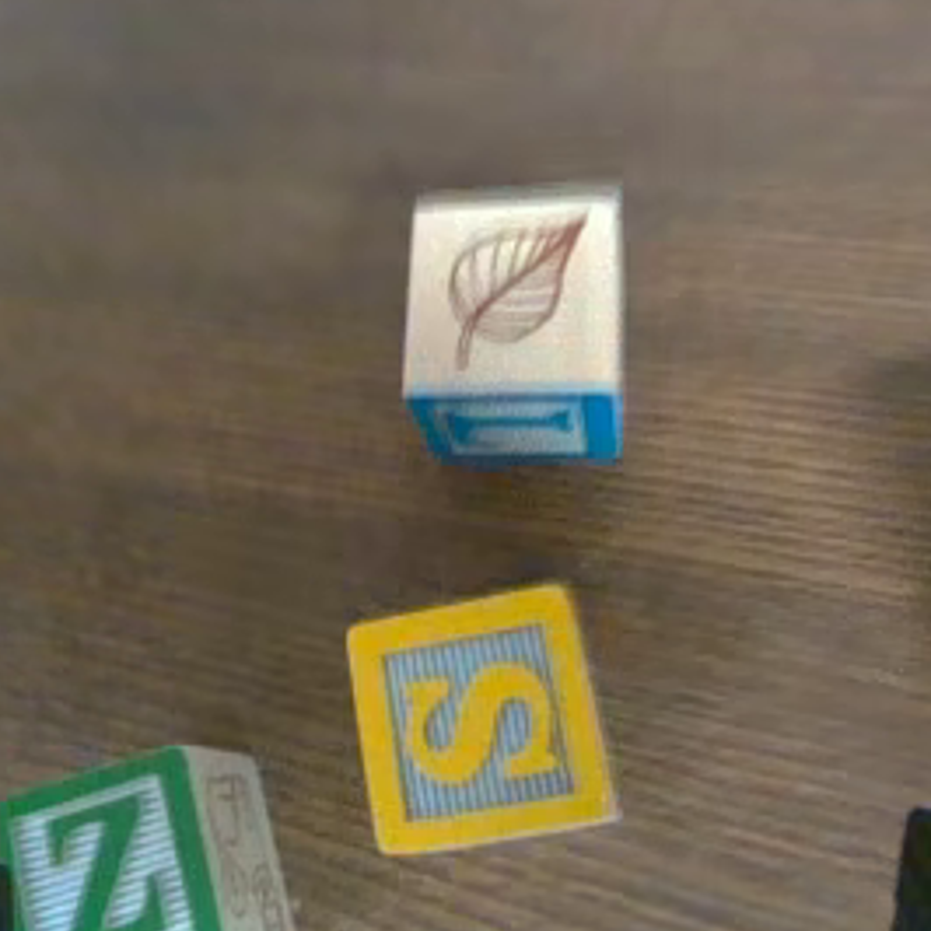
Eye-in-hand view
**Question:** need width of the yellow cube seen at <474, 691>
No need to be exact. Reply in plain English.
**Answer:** Close to 0.03 meters.

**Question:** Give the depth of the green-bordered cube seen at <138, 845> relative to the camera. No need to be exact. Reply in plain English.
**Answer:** Roughly 0.15 meters.

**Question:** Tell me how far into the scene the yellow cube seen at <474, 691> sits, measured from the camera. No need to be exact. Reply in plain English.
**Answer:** I'd estimate 0.15 meters.

